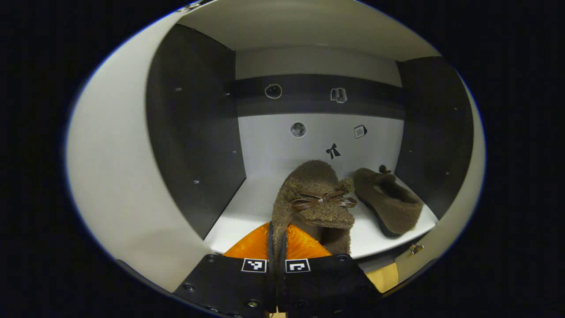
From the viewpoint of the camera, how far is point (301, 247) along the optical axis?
0.09 metres

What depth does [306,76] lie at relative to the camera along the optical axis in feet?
0.89

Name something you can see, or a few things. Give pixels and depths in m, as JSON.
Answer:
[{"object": "brown fuzzy slipper", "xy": [314, 198], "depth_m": 0.135}]

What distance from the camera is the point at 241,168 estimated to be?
1.185 feet

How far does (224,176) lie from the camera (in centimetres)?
27.3

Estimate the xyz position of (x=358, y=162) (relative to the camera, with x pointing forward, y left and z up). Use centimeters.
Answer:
(35.1, -21.2, -0.4)

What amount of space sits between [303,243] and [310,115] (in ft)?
0.97

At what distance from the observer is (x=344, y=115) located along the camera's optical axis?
0.999ft

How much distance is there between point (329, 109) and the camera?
30.1 cm

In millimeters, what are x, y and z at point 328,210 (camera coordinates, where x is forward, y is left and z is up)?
(122, -44, -54)

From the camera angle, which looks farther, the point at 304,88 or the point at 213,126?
the point at 304,88

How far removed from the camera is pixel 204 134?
205 millimetres

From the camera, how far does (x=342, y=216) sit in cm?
11.6

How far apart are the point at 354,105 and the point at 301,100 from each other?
134mm

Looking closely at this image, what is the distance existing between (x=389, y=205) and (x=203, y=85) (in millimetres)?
374

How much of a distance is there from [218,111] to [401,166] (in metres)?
0.50

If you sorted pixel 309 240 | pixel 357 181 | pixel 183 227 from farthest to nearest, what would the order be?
pixel 357 181 > pixel 183 227 > pixel 309 240

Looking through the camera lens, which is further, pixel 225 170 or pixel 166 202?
pixel 225 170
